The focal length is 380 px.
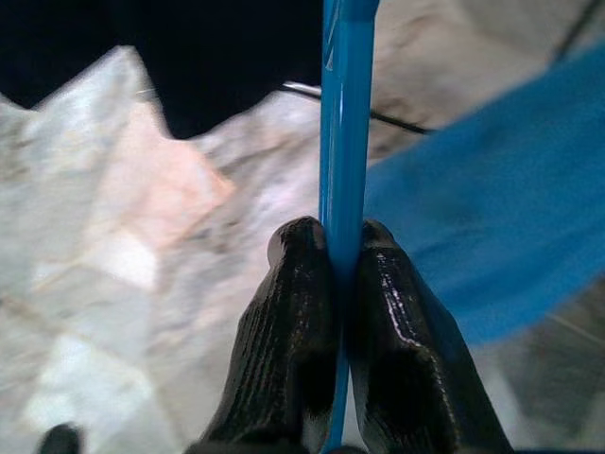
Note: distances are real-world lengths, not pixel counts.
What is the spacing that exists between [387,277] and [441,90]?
3.218 feet

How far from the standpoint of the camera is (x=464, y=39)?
39.26 inches

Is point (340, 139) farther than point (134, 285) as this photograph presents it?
No

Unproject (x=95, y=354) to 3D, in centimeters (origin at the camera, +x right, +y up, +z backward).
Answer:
(-39.7, -25.0, -73.9)

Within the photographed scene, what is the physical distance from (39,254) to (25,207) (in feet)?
0.368

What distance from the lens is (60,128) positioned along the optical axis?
0.880 metres

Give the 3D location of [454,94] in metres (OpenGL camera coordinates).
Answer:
(0.370, 0.316, -0.928)

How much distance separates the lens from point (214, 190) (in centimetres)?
84.1

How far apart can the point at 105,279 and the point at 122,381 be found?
0.672 ft

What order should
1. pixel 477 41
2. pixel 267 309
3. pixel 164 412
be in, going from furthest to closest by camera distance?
pixel 477 41
pixel 164 412
pixel 267 309

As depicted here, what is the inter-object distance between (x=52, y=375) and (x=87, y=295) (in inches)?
6.15

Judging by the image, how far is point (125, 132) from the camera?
34.74 inches

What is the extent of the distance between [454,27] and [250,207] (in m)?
0.730

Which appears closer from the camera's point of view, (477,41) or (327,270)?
(327,270)

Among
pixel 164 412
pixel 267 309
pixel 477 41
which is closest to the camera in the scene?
pixel 267 309

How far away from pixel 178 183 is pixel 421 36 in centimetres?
72.1

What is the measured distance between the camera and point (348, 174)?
0.071m

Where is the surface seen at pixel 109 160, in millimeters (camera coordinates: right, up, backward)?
(-432, 144, -860)

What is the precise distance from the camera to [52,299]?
0.776 m

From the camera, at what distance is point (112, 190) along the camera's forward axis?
0.838 m

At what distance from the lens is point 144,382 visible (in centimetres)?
71.3

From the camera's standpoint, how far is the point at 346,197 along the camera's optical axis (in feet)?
0.237

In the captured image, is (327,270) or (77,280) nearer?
(327,270)
